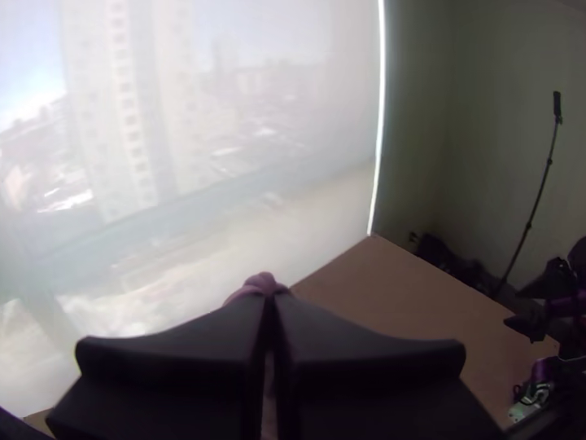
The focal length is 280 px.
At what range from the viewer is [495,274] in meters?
1.72

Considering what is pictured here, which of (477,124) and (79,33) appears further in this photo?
(477,124)

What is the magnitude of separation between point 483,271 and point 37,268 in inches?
98.44

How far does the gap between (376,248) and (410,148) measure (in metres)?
0.73

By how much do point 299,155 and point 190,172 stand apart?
13.94 inches

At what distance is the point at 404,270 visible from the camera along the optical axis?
0.78 metres

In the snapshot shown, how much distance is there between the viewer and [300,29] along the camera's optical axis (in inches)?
26.09

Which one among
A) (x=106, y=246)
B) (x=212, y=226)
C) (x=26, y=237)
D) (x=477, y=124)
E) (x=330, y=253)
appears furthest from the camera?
(x=477, y=124)

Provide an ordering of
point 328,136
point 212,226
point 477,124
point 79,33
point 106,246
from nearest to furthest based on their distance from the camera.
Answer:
point 79,33, point 106,246, point 212,226, point 328,136, point 477,124

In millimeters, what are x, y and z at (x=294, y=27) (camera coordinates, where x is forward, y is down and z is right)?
(648, -534, 15)

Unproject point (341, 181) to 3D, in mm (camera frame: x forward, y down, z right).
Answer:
(1046, -146, 184)

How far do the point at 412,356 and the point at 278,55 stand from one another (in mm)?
777

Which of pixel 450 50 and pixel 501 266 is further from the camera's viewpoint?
pixel 501 266

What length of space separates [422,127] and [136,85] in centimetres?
133.5

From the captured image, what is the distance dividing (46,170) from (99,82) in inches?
8.44

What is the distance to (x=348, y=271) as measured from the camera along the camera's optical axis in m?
0.78

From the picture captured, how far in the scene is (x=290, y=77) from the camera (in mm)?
716

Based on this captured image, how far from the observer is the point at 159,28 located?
44.4 cm

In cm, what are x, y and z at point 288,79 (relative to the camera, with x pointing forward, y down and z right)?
(71.4, -39.1, -0.6)

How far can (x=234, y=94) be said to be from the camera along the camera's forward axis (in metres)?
0.64

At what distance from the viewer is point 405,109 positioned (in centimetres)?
115.8

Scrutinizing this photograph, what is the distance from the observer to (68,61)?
1.143 ft

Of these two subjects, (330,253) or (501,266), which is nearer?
(330,253)
